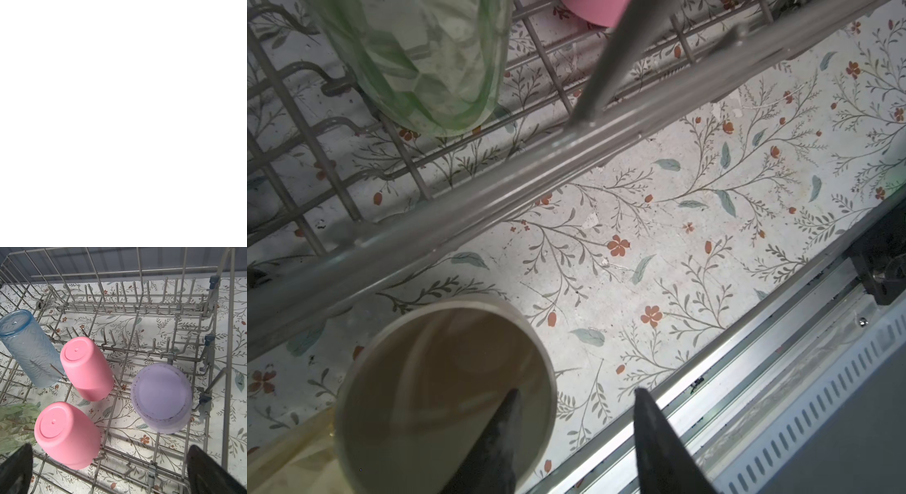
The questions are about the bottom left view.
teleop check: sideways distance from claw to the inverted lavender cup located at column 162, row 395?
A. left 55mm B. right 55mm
B.
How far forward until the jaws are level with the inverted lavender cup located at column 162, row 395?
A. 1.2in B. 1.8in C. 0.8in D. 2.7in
D.
